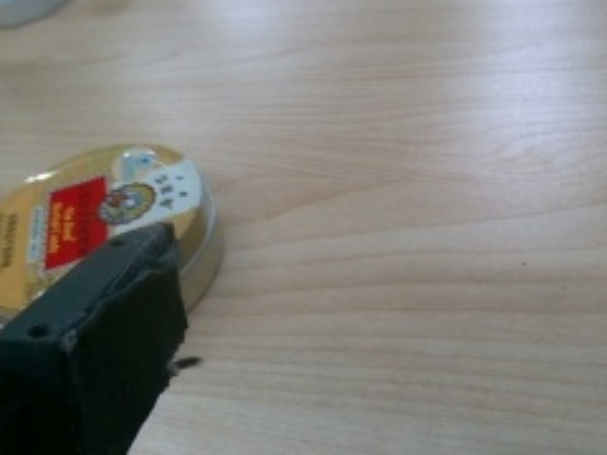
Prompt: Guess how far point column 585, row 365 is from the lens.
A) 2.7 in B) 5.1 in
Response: B) 5.1 in

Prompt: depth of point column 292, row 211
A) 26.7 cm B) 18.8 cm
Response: B) 18.8 cm

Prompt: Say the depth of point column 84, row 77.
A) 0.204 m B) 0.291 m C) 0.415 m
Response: B) 0.291 m

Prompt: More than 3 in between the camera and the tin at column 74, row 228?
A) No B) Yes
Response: B) Yes

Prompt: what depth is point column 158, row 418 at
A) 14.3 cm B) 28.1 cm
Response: A) 14.3 cm

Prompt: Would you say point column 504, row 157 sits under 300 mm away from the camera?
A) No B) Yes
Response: B) Yes

